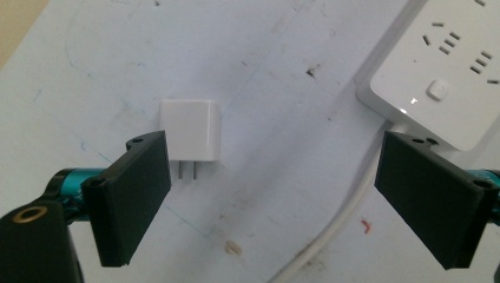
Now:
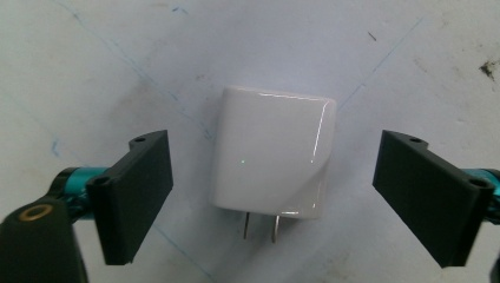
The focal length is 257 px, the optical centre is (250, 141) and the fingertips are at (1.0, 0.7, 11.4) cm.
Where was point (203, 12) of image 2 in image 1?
[153, 64]
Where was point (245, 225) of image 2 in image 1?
[179, 169]
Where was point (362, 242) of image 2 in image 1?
[253, 179]
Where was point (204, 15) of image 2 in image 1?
[154, 65]
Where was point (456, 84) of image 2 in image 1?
[294, 83]
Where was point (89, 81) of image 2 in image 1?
[97, 108]
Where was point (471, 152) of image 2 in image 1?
[308, 120]
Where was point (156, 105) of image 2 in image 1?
[133, 116]
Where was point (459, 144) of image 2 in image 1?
[301, 116]
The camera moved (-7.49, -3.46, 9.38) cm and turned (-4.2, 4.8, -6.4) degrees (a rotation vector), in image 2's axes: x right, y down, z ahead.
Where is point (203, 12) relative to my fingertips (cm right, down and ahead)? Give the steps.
Match in image 1: (153, 64)
Lens distortion: small
With the camera's turn undone = (153, 64) rotated by (4.2, -4.8, 6.4) degrees = (136, 27)
Parallax in x = 136 - 203 = -67 px
Pixels from centre = 136 - 250 = -114 px
Depth = (focal length × move right - pixels from centre × move ahead) / parallax = (257 × (-7.49) - (-114) × 9.38) / (-67) = (-1924.93 - (-1069.32)) / (-67) = -855.61 / (-67) = 12.8 cm
Right of the camera = (x - centre x) × depth / focal length = (203 - 250) × 12.8 / 257 = -2.3 cm
Down from the camera = (y - centre y) × depth / focal length = (12 - 141) × 12.8 / 257 = -6.4 cm
From the fingertips = (right, down, depth) - fingertips = (-2.3, -6.4, 12.8) - (1.0, 0.7, 11.4) = (-3.3, -7.1, 1.4) cm
If I closed now, would that point be between the fingertips? no
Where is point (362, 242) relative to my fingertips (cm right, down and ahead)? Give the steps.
Match in image 1: (253, 179)
Lens distortion: small
With the camera's turn undone = (253, 179) rotated by (4.2, -4.8, 6.4) degrees = (228, 159)
Parallax in x = 228 - 362 = -134 px
Pixels from centre = 228 - 250 = -22 px
Depth = (focal length × move right - pixels from centre × move ahead) / parallax = (257 × (-7.49) - (-22) × 9.38) / (-134) = (-1924.93 - (-206.36)) / (-134) = -1718.57 / (-134) = 12.8 cm
Right of the camera = (x - centre x) × depth / focal length = (362 - 250) × 12.8 / 257 = 5.6 cm
Down from the camera = (y - centre y) × depth / focal length = (242 - 141) × 12.8 / 257 = 5.0 cm
From the fingertips = (right, down, depth) - fingertips = (5.6, 5.0, 12.8) - (1.0, 0.7, 11.4) = (4.6, 4.3, 1.4) cm
If I closed now, would that point be between the fingertips? no
